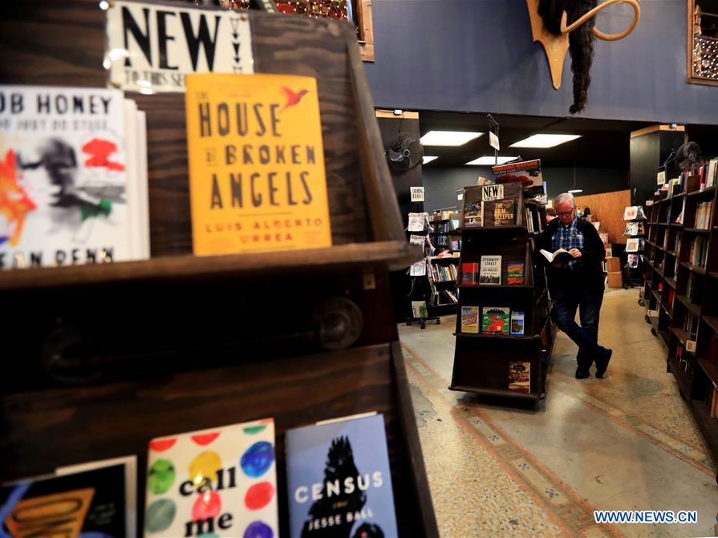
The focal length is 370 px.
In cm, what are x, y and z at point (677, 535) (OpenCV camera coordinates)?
(145, 121, 168)

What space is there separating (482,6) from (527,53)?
0.89 meters

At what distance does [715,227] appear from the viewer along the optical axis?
2.35 meters

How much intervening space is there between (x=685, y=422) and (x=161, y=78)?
3.52 m

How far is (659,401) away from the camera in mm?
2881

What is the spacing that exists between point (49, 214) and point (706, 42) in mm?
9408

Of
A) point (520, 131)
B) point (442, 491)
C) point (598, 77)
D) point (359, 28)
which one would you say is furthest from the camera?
point (520, 131)

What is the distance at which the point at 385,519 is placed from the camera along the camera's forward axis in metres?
0.60

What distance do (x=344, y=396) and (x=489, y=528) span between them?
1566 millimetres

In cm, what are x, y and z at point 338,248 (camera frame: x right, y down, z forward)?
(-3, -3, 47)

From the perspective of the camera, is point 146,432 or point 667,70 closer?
point 146,432

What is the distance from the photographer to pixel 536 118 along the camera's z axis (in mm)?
5442

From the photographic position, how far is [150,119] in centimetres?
64

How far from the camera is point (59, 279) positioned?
15.6 inches

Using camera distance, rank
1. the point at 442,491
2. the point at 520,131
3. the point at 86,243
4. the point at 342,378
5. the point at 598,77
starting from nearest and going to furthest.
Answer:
the point at 86,243
the point at 342,378
the point at 442,491
the point at 598,77
the point at 520,131

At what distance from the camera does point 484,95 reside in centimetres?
507

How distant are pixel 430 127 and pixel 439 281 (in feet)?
8.18

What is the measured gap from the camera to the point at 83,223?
521mm

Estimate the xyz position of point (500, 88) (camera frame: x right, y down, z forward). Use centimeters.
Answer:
(198, -252, 514)

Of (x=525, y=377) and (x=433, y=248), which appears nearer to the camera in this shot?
(x=525, y=377)

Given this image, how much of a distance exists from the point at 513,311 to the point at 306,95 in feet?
8.70

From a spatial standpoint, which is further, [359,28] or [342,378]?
[359,28]

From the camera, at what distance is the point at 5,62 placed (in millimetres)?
581
